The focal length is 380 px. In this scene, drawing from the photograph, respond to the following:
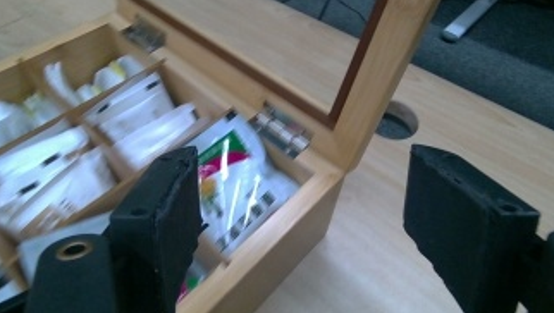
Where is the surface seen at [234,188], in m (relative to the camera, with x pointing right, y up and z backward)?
(-0.024, -0.018, -0.217)

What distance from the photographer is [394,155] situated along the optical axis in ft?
1.025

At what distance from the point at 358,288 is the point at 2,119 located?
0.822 feet

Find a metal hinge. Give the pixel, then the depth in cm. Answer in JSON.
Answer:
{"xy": [277, 128], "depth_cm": 22.5}

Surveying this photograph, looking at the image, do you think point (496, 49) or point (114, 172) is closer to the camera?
point (114, 172)

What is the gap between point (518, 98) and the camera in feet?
4.407

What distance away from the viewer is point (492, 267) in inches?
2.79

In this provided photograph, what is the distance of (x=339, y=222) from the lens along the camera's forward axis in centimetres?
27.3

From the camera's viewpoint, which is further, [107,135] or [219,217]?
[107,135]

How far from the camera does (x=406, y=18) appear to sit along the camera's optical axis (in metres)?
0.160

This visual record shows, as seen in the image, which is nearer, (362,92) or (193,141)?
(362,92)

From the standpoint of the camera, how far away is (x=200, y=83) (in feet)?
0.809

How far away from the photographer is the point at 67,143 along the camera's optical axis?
222 millimetres

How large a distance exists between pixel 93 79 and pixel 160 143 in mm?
104

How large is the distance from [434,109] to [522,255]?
302 mm

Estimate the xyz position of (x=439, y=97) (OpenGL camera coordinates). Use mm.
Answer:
(156, 57, -359)

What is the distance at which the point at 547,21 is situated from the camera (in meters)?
1.661

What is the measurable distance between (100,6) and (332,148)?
0.366m
